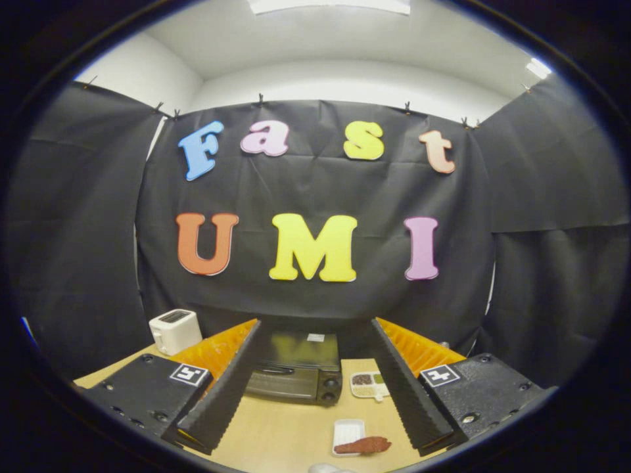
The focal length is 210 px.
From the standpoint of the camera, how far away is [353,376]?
57.3 cm

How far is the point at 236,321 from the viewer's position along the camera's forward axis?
31.69 inches

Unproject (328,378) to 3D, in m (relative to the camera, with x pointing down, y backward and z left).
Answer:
(0.373, -0.377, -0.028)

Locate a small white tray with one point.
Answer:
(347,432)

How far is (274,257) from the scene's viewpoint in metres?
0.857

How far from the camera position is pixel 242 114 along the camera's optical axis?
931mm

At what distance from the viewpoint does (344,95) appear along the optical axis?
943 millimetres

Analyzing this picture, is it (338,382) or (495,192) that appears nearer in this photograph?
(338,382)

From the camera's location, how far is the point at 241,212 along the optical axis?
0.874m

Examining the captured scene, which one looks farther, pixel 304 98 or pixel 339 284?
pixel 304 98

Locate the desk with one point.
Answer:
[281, 433]

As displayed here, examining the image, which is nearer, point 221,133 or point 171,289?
point 171,289

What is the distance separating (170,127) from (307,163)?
98.3 centimetres

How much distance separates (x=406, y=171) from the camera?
862 millimetres

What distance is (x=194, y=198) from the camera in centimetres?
87.6

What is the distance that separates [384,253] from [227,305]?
71.6cm

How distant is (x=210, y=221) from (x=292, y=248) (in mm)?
405

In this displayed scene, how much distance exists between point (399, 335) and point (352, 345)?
830 mm

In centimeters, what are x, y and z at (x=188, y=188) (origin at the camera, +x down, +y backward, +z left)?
(-27.5, -88.1, 62.8)
